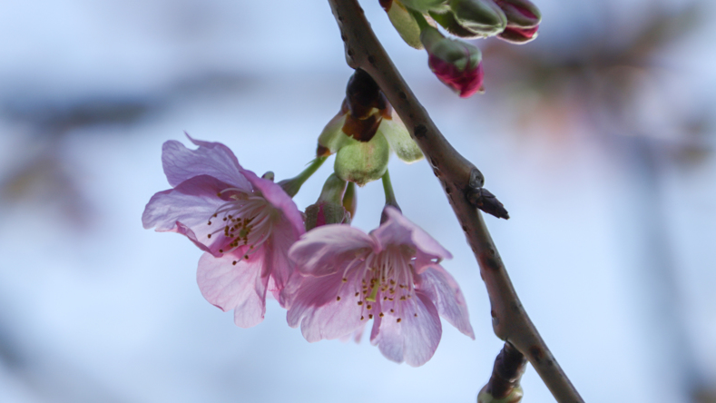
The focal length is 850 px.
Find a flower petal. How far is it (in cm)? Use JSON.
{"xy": [201, 163], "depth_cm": 11.7}
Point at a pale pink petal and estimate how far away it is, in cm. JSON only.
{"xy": [185, 207], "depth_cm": 12.3}
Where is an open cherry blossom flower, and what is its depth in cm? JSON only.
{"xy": [229, 226], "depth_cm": 12.7}
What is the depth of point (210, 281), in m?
0.12
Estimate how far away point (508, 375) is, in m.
0.09
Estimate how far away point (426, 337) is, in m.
0.12
